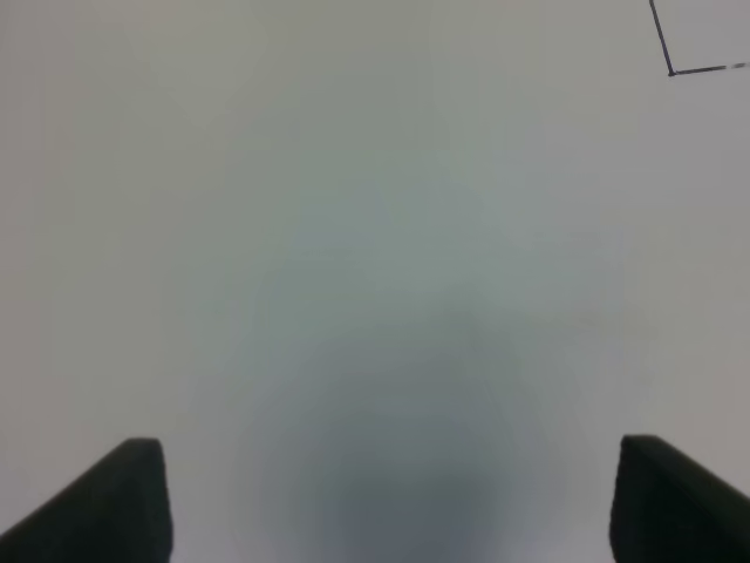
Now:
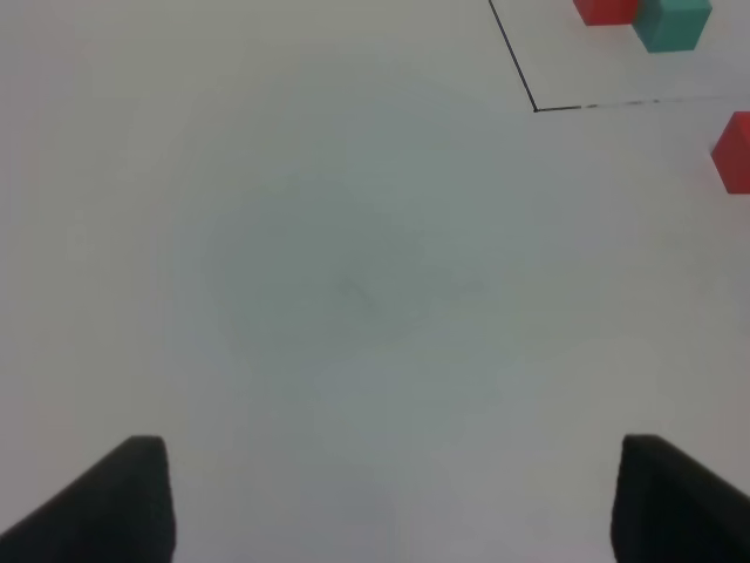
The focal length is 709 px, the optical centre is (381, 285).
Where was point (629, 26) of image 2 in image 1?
out of view
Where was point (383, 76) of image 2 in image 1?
[495, 37]
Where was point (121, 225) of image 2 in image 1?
[231, 249]
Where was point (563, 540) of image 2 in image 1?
out of view
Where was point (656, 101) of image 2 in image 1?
out of view
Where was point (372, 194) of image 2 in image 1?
[482, 204]
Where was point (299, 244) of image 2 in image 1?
[407, 271]
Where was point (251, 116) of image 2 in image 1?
[351, 102]
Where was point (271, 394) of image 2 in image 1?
[386, 446]
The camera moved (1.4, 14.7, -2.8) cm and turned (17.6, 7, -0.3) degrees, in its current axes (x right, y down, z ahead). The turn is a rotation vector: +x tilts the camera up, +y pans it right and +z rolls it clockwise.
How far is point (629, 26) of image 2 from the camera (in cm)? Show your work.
Match in image 1: out of view, so can't triangulate
Depth by eye ≈ 58.6 cm
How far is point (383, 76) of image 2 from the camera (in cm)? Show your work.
Match in image 1: (495, 37)
Lens distortion: small
Corrected for the turn = (495, 37) rotated by (-17.6, -7, 0.3) degrees = (404, 266)
Disparity in y = 266 - 76 = 190 px
Pixels from centre = 266 - 285 = -19 px
Depth = (focal length × move down - pixels from centre × move ahead) / disparity = (709 × 14.7 - (-19) × (-2.8)) / 190 = (10422.3 - 53.2) / 190 = 10369.1 / 190 = 54.6 cm
